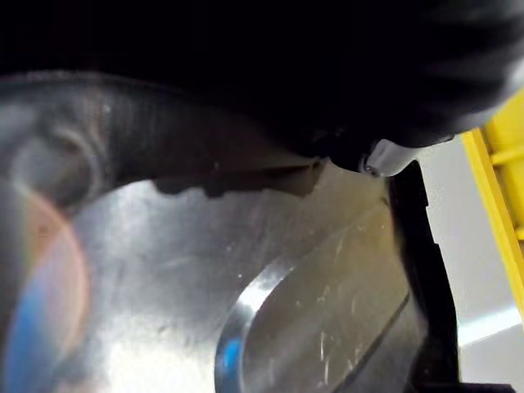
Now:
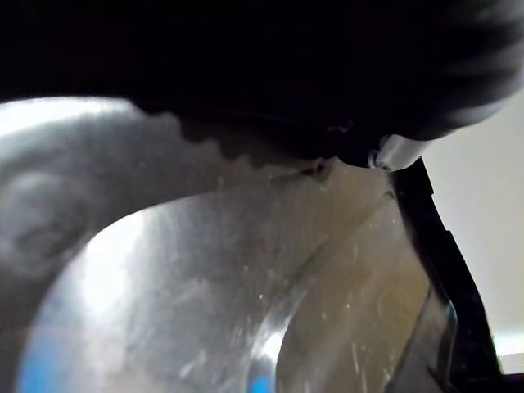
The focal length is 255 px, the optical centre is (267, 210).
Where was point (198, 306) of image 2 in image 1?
moved
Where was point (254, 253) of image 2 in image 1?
moved
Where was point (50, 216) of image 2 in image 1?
moved
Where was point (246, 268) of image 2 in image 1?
moved
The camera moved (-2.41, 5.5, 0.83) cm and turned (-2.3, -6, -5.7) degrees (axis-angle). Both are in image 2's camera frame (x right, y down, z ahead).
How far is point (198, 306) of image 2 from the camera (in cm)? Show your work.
Match in image 1: it moved, so can't triangulate
Estimated depth ≈ 8.6 cm
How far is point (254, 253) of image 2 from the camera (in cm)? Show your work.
Match in image 1: it moved, so can't triangulate
Estimated depth ≈ 10.5 cm
